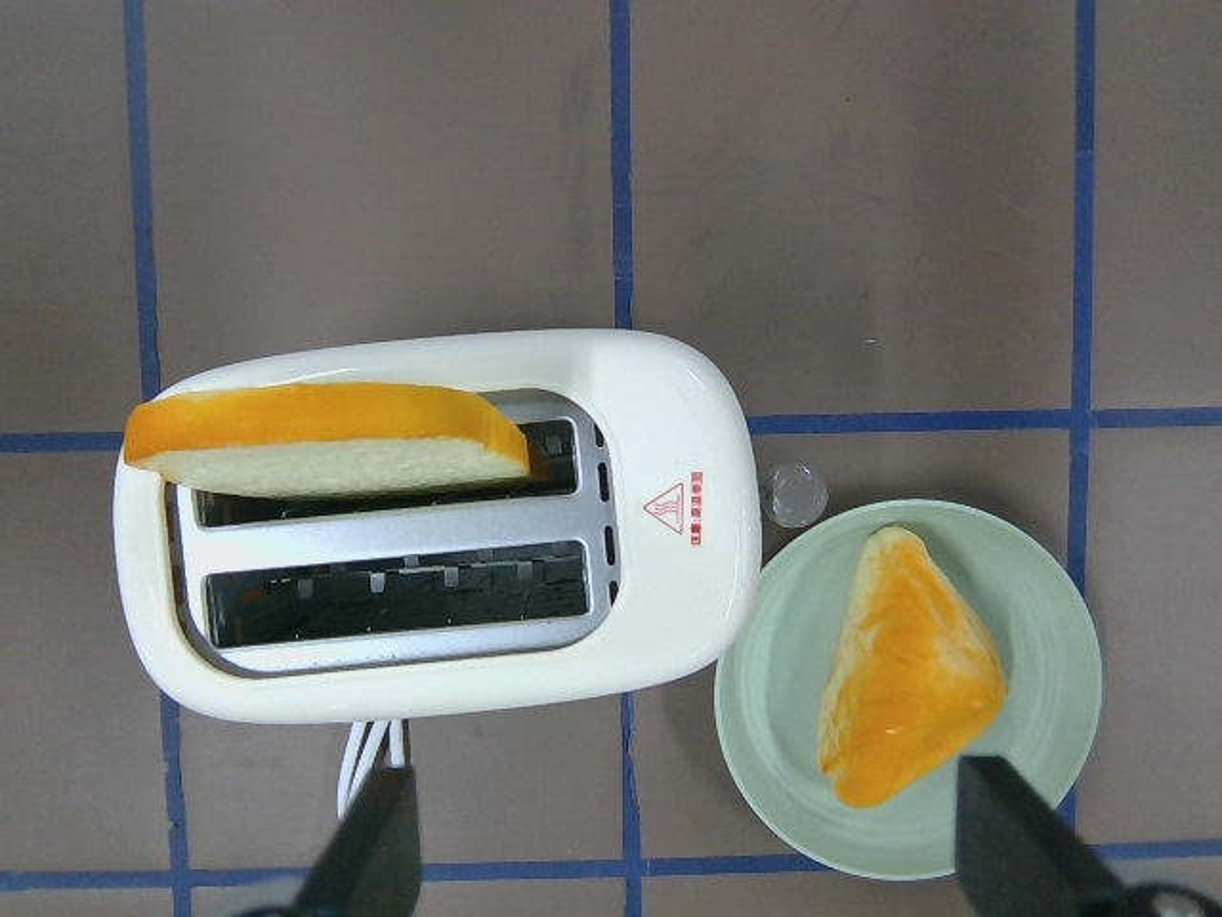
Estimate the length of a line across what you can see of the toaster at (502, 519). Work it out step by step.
True size ≈ 21.7 cm
Opposite edges: (118, 556), (756, 495)
Apparent size = √((756 - 118)² + (556 - 495)²) = 641 px
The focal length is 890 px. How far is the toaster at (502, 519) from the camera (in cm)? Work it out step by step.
Depth = focal length · true size / apparent size = 890 · 21.7 / 641 = 30.1 cm
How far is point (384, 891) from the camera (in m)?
0.125
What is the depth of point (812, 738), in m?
0.473
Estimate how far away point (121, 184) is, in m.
0.448
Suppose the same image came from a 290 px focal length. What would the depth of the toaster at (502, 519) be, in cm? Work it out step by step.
Depth = focal length · true size / apparent size = 290 · 21.7 / 641 = 9.8 cm
